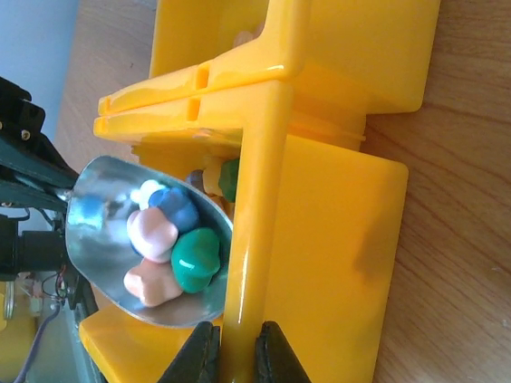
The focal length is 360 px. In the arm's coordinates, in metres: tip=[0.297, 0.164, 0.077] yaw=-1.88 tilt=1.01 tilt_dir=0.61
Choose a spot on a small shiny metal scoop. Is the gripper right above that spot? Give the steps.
Small shiny metal scoop: at (101, 204)
Spot straight below the gripper: (312, 328)
Error right in the image ≈ -0.102 m
Error up in the image ≈ 0.046 m
Image right, in the arm's axes = (cos(yaw), sin(yaw)) = (cos(-1.88), sin(-1.88)) = (-0.304, -0.953)
Image up, in the arm's axes = (-sin(yaw), cos(yaw)) = (0.953, -0.304)
Move = error right × image right + error up × image up = -0.102 × (-0.304, -0.953) + 0.046 × (0.953, -0.304) = (0.075, 0.083) m
New position = tip + move = (0.297, 0.164) + (0.075, 0.083) = (0.372, 0.247) m
Distance to move = √(0.075² + 0.083²) = 0.112 m
Lined up (within 0.02 m)? 0.112 ≥ 0.02, so no
